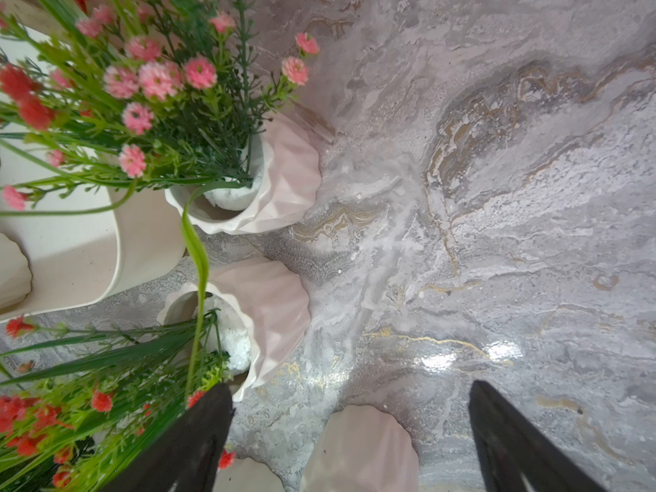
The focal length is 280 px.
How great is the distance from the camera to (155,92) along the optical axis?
8.9 centimetres

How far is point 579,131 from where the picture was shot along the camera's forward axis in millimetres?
174

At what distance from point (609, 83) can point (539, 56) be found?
46 millimetres

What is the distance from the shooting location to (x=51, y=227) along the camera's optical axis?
1.148ft

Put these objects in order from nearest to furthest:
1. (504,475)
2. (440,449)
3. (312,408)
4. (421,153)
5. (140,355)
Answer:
(504,475) < (140,355) < (421,153) < (440,449) < (312,408)

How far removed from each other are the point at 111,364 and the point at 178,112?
12.7cm

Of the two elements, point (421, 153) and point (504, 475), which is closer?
point (504, 475)

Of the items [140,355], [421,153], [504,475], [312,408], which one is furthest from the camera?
[312,408]

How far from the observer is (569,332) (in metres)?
0.191

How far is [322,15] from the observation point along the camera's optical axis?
221 millimetres

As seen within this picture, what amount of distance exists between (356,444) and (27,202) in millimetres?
232

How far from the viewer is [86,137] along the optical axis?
108 millimetres

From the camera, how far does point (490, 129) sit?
0.191 m

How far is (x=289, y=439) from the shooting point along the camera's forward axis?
283 millimetres

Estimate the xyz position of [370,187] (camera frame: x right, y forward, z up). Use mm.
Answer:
(36, 225, 45)

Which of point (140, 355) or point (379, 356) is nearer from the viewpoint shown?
point (140, 355)

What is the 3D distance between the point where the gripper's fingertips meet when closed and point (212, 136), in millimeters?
124

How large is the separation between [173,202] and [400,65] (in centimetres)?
18.8

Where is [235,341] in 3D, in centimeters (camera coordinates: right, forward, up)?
(-6.5, 20.4, -6.4)

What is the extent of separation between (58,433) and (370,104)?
25.6 centimetres

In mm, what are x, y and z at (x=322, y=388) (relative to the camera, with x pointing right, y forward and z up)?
(-4, 264, -126)

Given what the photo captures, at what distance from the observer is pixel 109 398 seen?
143 millimetres

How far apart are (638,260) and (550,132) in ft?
0.328

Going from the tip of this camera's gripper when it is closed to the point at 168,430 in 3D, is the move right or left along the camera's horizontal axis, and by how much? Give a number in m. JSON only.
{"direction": "left", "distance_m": 0.048}

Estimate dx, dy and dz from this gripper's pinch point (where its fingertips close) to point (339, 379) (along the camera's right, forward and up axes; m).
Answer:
(0.004, 0.161, -0.065)

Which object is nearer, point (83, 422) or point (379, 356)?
point (83, 422)

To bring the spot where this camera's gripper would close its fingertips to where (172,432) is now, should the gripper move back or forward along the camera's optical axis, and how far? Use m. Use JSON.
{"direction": "back", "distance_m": 0.021}
